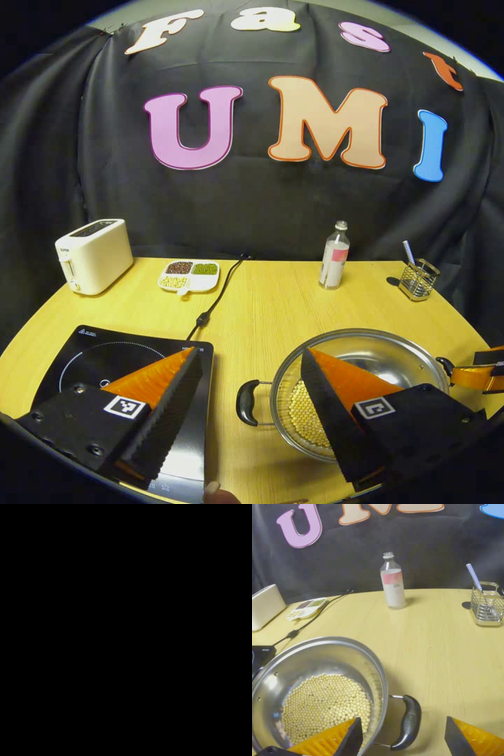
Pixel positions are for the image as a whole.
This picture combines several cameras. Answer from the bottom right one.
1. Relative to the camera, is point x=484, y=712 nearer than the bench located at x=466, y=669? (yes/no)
yes
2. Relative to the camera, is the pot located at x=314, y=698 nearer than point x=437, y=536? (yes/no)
yes
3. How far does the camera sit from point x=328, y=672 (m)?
~0.318 m
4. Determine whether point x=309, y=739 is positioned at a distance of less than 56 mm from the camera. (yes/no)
no
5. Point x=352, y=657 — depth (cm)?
~28.8 cm
